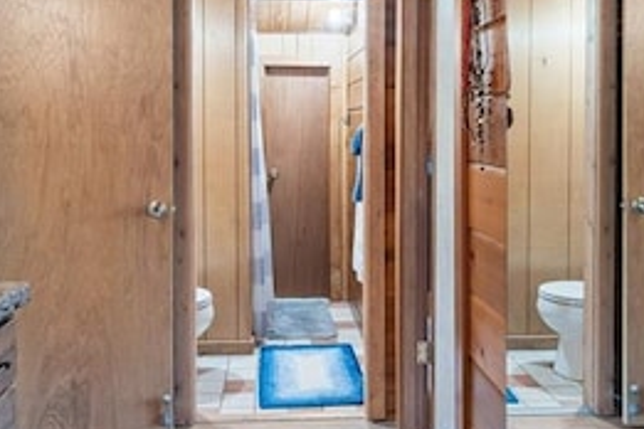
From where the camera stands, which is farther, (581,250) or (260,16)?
(260,16)

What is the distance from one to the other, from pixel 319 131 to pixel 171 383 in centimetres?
272

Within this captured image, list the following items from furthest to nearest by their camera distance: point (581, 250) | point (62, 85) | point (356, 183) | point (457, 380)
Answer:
point (356, 183)
point (62, 85)
point (457, 380)
point (581, 250)

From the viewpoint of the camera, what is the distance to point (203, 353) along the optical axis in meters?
3.69

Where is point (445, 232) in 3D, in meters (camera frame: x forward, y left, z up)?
(2.48, -0.47, -0.06)

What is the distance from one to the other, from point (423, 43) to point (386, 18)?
0.22 meters

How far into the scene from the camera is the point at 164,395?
2.64 m

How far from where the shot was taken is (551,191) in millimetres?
1366

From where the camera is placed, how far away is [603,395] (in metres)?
1.29

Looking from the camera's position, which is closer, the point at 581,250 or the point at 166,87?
the point at 581,250

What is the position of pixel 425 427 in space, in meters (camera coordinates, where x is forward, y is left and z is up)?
(2.69, -0.41, -0.83)

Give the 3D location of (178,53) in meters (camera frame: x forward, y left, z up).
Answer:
(2.57, 0.60, 0.68)

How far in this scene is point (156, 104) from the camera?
8.17 feet

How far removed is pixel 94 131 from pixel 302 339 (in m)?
1.98

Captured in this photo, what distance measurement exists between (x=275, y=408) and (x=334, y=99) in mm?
2625

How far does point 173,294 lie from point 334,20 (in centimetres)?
270

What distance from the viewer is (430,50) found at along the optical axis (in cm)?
251

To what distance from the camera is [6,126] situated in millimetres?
2426

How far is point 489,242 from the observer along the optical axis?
1.62 metres

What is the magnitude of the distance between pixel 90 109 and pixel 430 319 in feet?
5.20

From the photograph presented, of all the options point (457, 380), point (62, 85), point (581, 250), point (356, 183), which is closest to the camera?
point (581, 250)

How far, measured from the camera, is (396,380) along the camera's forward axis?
2806 millimetres
